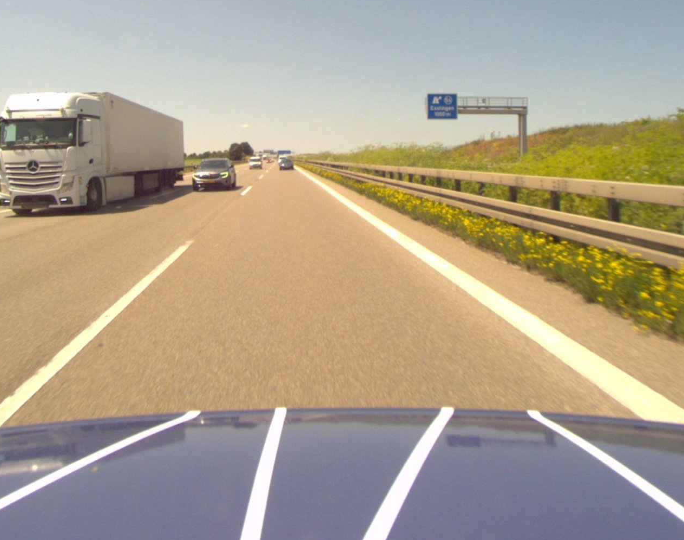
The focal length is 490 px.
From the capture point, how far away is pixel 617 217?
6.76 meters

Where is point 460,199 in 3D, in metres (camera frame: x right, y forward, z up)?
(2.44, 10.74, 1.54)

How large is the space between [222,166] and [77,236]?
14.7 meters

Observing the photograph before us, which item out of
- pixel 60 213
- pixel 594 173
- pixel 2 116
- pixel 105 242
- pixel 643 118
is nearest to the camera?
pixel 594 173

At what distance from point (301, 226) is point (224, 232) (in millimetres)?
1815

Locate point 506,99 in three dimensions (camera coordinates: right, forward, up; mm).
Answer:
(17996, 54499, 18826)

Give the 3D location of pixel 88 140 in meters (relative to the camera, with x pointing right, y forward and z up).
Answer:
(-7.74, 13.73, 3.82)

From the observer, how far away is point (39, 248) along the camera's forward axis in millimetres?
9195

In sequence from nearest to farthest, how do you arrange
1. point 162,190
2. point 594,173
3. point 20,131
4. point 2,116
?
point 594,173 < point 2,116 < point 20,131 < point 162,190

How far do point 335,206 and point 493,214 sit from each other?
8.06 meters

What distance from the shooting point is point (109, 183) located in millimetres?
16940

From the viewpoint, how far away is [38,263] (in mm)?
7909

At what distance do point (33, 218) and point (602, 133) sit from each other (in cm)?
5542

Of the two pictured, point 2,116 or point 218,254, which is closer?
point 218,254

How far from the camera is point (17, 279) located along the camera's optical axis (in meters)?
6.83

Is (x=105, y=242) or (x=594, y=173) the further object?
(x=105, y=242)

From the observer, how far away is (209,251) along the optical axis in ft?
29.0

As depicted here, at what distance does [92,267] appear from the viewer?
7.57 meters

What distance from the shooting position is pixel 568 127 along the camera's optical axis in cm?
6846

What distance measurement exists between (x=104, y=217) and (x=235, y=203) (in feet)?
16.5

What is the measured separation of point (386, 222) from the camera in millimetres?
12280

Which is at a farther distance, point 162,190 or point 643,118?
point 643,118

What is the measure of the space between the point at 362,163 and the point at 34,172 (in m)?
14.2
